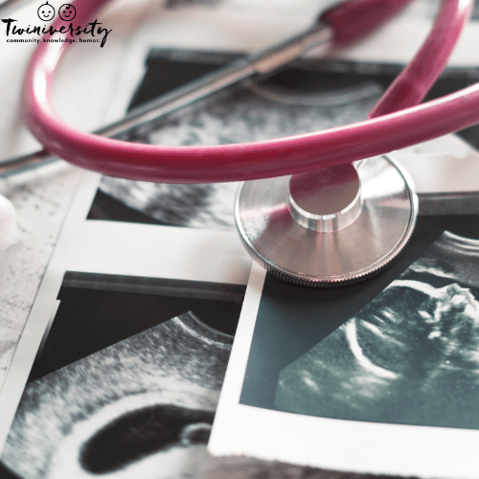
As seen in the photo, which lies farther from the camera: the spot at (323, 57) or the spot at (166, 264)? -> The spot at (323, 57).
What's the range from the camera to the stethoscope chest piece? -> Approx. 18.8 centimetres.
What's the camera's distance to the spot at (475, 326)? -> Approx. 18.4 centimetres.
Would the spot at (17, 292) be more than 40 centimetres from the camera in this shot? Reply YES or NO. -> NO.
